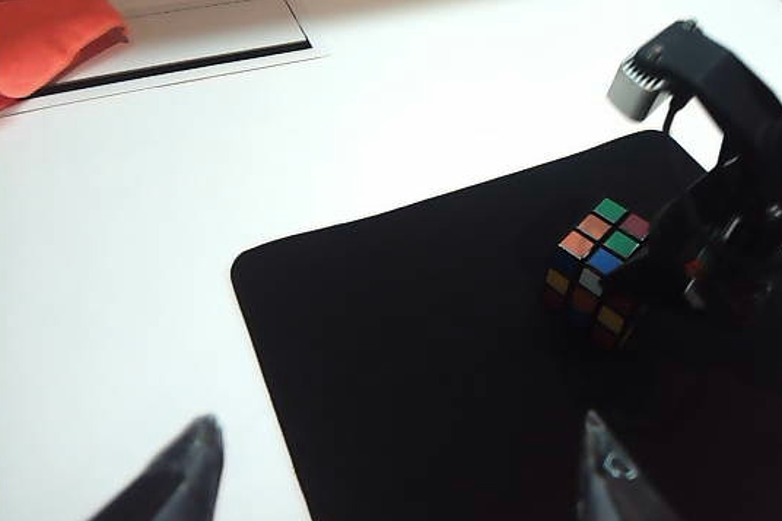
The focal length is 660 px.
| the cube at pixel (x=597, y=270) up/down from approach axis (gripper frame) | down by 0.150 m |
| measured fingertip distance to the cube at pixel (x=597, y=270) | 0.294 m |
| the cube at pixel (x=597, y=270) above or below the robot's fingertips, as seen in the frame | above |
